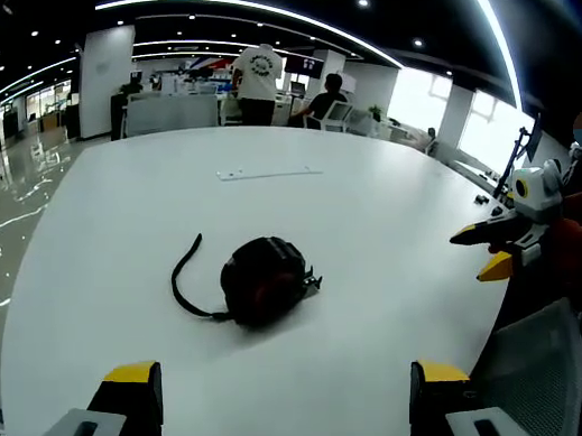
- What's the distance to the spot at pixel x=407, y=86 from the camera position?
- 5.007 metres.
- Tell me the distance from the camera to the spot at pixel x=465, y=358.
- 0.217 metres.
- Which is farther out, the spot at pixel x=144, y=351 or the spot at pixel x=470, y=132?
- The spot at pixel x=470, y=132.
